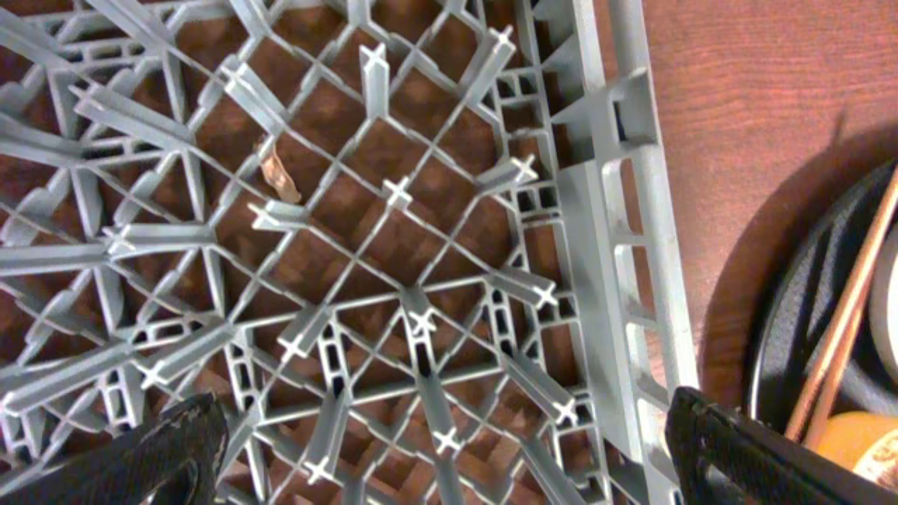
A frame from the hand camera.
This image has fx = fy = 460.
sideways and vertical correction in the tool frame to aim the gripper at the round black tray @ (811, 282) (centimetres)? right by 24.6cm, down by 8.0cm
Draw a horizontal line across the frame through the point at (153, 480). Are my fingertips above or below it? above
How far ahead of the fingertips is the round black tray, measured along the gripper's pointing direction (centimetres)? approx. 19.7cm
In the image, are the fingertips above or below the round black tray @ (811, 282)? below
